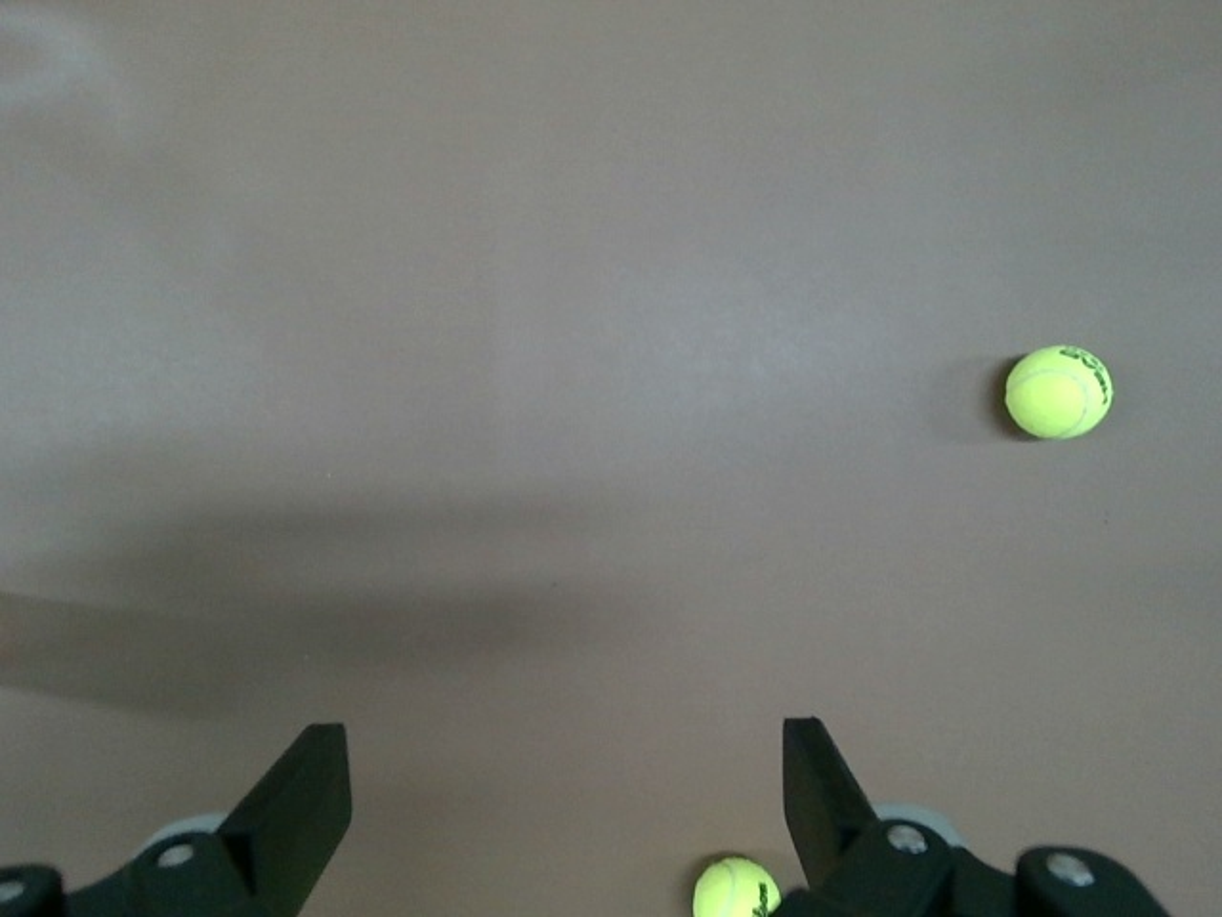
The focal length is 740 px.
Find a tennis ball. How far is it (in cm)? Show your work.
Location: (1058, 390)
Opposite edges: (1059, 346), (1059, 438)
Span in the image = 438 - 346 = 92 px
Real span ≈ 6.4 cm
Depth = focal length * real span / span in the image = 740 * 6.4 / 92 = 51.5 cm
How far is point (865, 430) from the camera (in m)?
0.566
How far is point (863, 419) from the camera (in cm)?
56.5
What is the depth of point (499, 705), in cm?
58.8
